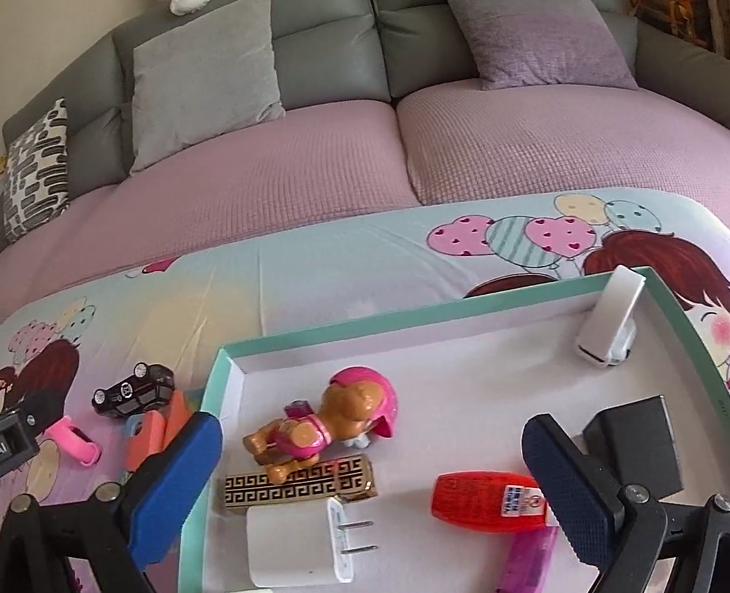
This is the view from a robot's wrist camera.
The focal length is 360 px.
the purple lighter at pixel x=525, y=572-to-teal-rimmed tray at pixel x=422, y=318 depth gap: 9.9 cm.
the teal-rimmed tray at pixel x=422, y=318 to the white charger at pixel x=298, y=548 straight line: 14.1 cm.
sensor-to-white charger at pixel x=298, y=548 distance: 12.8 cm.
